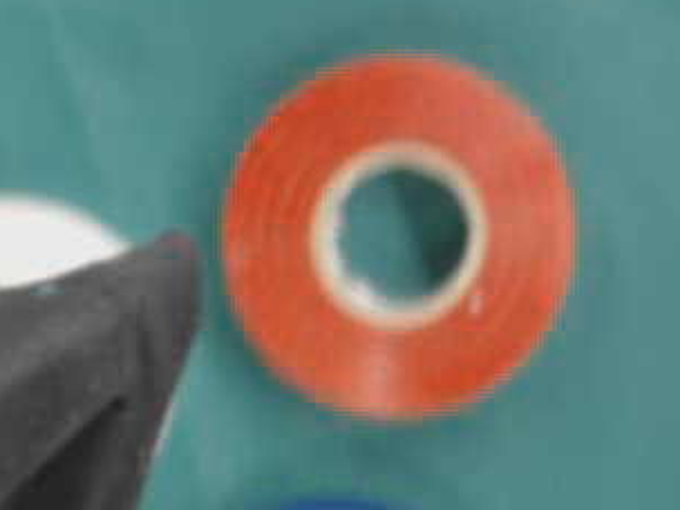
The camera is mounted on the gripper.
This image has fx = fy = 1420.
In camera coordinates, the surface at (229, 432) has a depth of 33 cm.
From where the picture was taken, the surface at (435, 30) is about 32 cm away.
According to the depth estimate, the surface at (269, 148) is 31 cm from the camera.
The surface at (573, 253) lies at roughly 32 cm from the camera.
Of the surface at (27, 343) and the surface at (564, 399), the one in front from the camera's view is the surface at (27, 343).
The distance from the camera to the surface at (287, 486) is 33 cm.
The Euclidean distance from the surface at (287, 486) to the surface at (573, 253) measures 8 cm.
